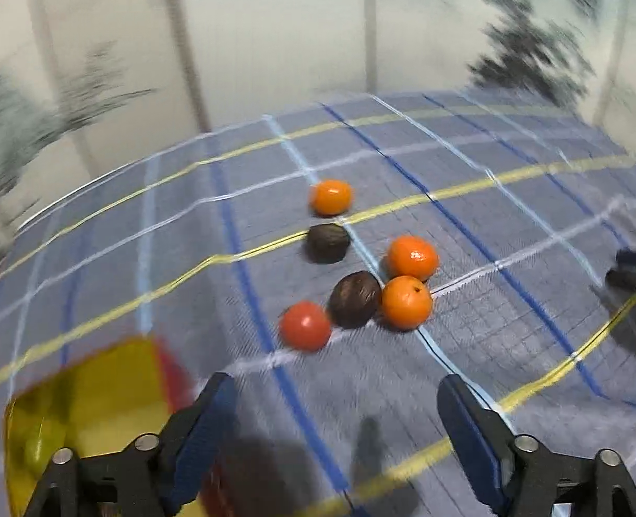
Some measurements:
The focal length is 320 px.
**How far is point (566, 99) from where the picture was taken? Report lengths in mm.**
807

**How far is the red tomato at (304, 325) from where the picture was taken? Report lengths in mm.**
207

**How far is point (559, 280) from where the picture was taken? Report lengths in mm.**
237

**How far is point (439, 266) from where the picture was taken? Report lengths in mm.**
262

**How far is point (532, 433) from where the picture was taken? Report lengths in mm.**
143

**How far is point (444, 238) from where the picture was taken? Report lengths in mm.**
284

